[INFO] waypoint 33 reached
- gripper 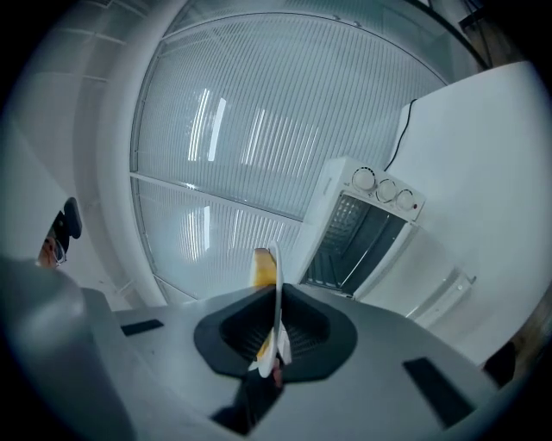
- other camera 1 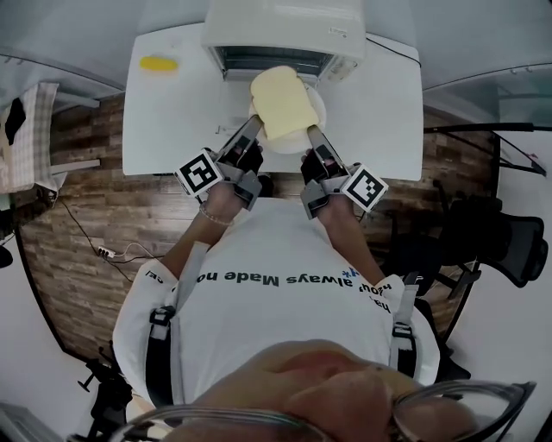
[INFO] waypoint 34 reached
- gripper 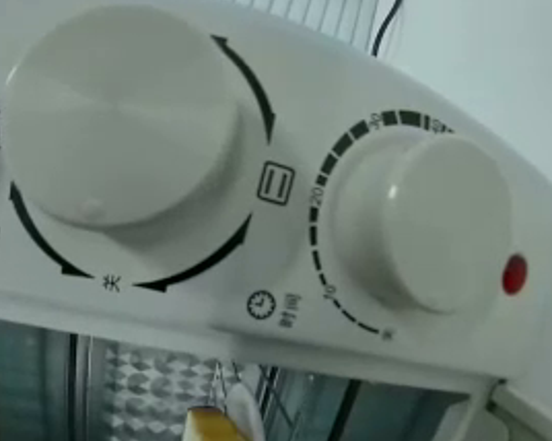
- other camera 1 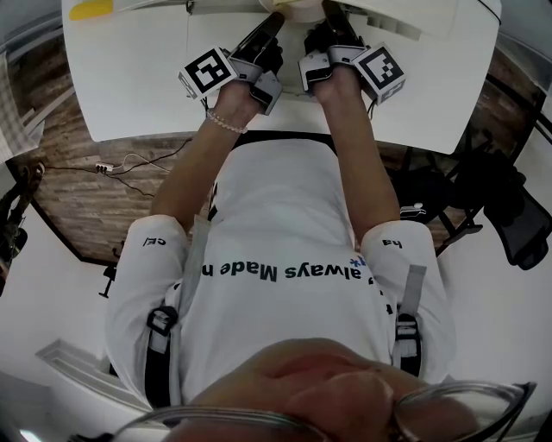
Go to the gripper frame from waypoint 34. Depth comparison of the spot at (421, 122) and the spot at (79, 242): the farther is the spot at (421, 122).
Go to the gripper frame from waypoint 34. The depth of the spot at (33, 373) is twenty-eight centimetres.
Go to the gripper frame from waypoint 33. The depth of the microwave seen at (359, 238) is forty-seven centimetres.
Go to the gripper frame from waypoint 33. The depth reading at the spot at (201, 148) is fifty-three centimetres.
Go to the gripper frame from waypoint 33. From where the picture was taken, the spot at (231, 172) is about fifty-six centimetres away.
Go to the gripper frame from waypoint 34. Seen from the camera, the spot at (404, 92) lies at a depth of nine centimetres.
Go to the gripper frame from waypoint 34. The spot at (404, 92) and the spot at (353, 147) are three centimetres apart.
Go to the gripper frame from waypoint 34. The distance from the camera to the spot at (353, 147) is nine centimetres.
